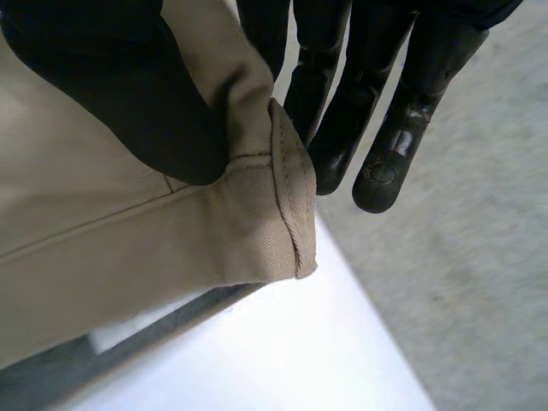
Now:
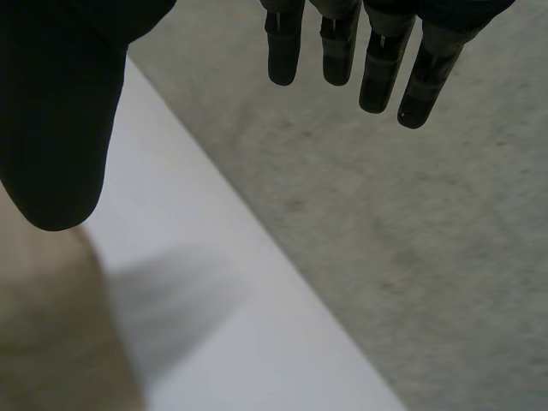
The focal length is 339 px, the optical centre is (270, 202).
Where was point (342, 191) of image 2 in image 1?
[406, 204]
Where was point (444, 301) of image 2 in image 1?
[493, 323]
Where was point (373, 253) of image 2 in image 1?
[428, 267]
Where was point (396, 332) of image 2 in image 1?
[439, 343]
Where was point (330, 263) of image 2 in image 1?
[384, 269]
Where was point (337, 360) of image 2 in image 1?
[380, 359]
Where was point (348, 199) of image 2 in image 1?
[410, 212]
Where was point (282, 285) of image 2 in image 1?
[336, 284]
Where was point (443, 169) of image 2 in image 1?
[514, 196]
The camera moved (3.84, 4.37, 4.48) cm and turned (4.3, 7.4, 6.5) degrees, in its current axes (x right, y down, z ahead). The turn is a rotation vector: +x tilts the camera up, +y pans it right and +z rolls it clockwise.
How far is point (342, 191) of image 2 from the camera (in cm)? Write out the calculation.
Same point in image 1: (406, 204)
Lens distortion: small
With the camera's turn undone = (406, 204) rotated by (-4.3, -7.4, -6.5) degrees = (358, 216)
Parallax in y = 216 - 191 = 25 px
Pixels from centre = 216 - 202 = 14 px
Depth = (focal length · move down - pixels from centre · move ahead) / parallax = (339 · 4.37 - 14 · 4.48) / 25 = (1481.43 - 62.72) / 25 = 1418.71 / 25 = 56.7 cm
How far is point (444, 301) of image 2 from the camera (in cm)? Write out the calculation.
Same point in image 1: (493, 323)
Lens distortion: small
With the camera's turn undone = (493, 323) rotated by (-4.3, -7.4, -6.5) degrees = (452, 319)
Parallax in y = 319 - 301 = 18 px
Pixels from centre = 319 - 202 = 117 px
Depth = (focal length · move down - pixels from centre · move ahead) / parallax = (339 · 4.37 - 117 · 4.48) / 18 = (1481.43 - 524.16) / 18 = 957.27 / 18 = 53.2 cm
